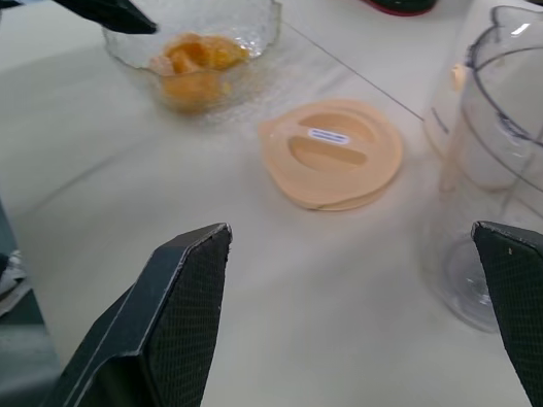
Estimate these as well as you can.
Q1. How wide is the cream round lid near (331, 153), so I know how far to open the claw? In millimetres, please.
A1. About 128 millimetres

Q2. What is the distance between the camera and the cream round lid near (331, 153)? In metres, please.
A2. About 0.372 metres

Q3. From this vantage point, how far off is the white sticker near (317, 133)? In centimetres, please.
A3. About 37.8 centimetres

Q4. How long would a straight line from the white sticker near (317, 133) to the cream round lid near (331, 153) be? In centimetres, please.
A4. About 2.3 centimetres

